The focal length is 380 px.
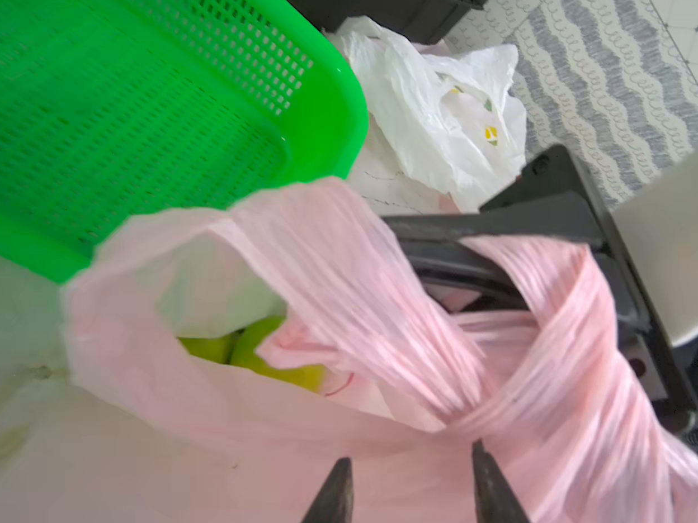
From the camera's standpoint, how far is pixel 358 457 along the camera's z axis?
13.7cm

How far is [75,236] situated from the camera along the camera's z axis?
0.295 metres

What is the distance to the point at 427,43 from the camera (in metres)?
0.600

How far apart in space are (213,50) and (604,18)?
22.34 inches

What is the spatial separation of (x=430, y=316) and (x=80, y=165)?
313 millimetres

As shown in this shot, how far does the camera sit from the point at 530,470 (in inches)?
3.20

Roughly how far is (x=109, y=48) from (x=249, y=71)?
0.344ft

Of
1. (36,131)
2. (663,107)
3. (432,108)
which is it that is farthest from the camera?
(663,107)

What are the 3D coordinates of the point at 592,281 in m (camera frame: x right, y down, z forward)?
(0.065, 0.005, 0.091)

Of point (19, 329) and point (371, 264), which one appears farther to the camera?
point (19, 329)

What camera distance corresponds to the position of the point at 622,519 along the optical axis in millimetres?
77

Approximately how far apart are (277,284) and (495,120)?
50.3 cm

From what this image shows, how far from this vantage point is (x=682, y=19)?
463 mm

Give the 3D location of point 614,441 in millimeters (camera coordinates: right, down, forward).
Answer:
(64, 41, 81)

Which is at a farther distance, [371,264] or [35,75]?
[35,75]

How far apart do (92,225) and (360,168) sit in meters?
0.254

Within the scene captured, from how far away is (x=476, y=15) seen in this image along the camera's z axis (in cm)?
65.7

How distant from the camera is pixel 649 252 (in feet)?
0.375

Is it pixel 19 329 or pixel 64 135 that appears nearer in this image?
pixel 19 329

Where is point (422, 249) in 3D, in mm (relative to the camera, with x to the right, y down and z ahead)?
(19, -3, 93)

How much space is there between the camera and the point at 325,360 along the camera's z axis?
10.0 cm

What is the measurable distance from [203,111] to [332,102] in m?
0.117

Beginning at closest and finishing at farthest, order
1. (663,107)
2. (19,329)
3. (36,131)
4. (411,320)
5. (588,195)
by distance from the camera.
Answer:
(411,320)
(588,195)
(19,329)
(36,131)
(663,107)
